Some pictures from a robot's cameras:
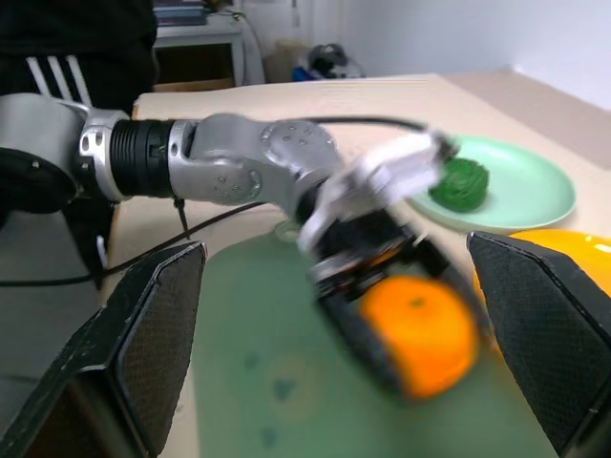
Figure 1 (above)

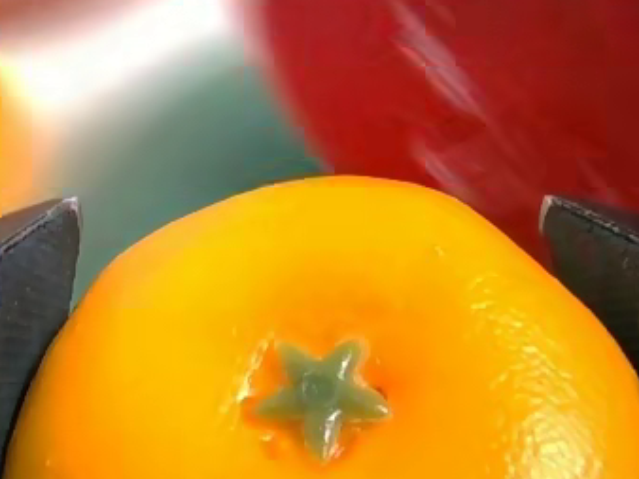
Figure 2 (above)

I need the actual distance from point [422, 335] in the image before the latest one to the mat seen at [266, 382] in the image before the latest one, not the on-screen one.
11.0cm

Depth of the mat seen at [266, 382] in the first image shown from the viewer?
Looks like 24.9cm.

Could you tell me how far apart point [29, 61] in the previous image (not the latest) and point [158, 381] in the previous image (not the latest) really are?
~89.3cm

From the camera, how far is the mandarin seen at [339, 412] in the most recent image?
Maybe 7.0cm.

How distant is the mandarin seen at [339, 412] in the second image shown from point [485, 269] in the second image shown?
It's about 2.1cm.

